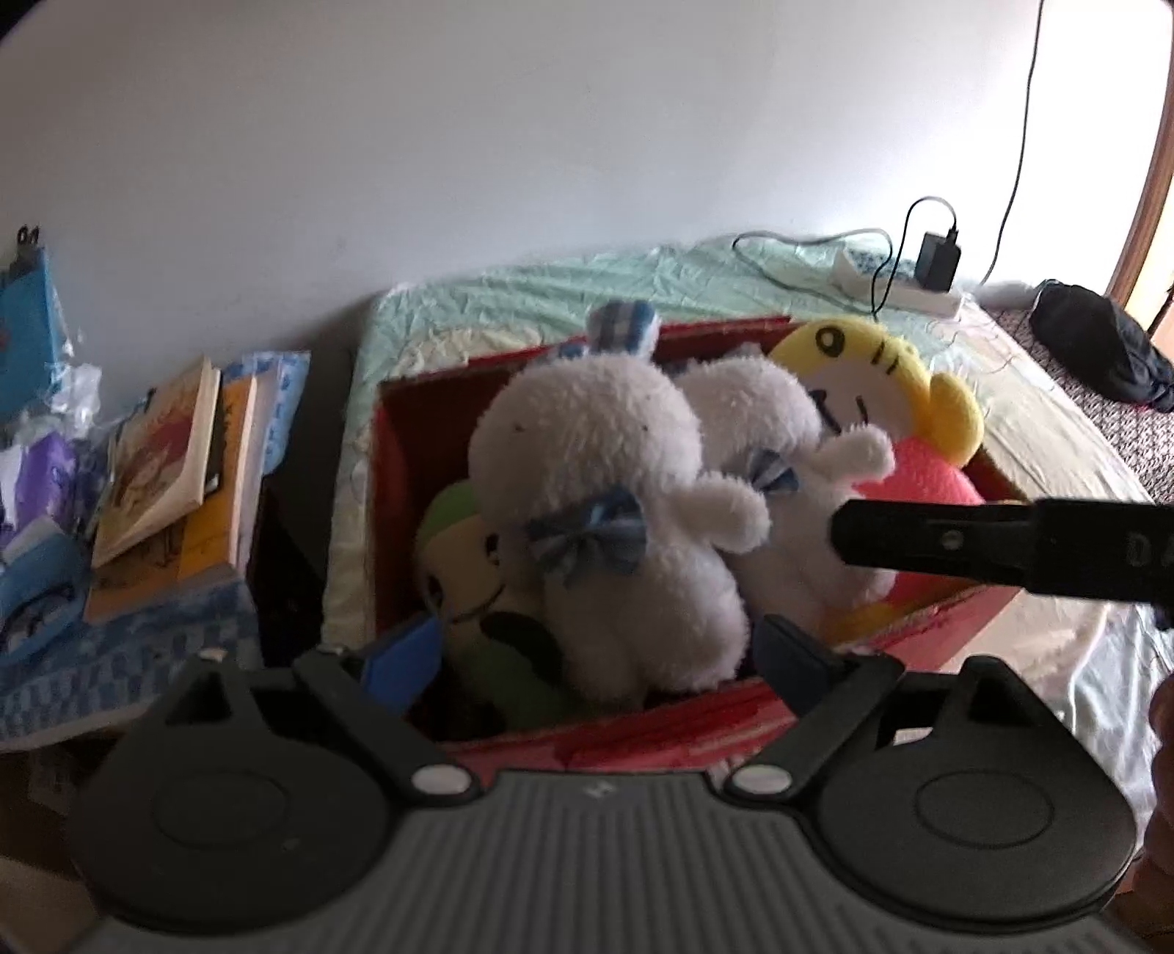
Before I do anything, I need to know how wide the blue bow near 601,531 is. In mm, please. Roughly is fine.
21
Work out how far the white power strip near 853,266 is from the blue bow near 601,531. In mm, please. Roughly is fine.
567
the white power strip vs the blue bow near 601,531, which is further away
white power strip
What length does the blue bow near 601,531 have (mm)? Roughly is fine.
37
